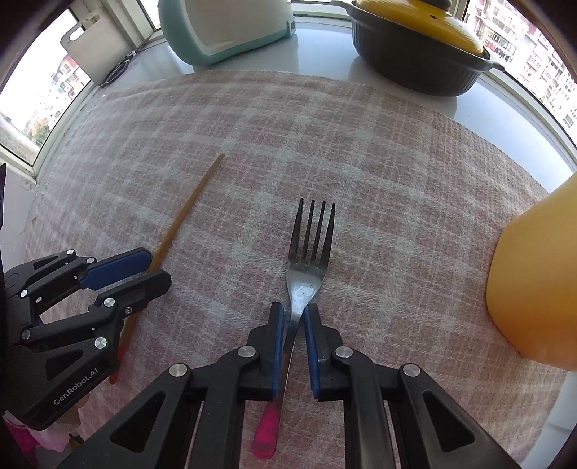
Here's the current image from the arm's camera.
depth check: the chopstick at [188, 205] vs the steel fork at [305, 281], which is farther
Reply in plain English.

Out of the chopstick at [188, 205] and the steel fork at [305, 281], the one further from the camera is the chopstick.

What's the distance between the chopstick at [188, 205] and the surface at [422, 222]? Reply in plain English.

The straight-line distance between the chopstick at [188, 205] and the surface at [422, 222] is 166 millimetres.

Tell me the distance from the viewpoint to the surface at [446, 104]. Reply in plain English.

From where the picture was taken, the surface at [446, 104] is about 153 millimetres away.

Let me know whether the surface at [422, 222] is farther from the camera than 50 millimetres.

yes

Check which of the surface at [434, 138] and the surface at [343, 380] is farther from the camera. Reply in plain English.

Of the surface at [434, 138] and the surface at [343, 380], the camera is farther from the surface at [434, 138].

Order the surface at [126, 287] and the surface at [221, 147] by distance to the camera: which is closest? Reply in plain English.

Looking at the surface at [126, 287] and the surface at [221, 147], the camera sits closer to the surface at [126, 287].

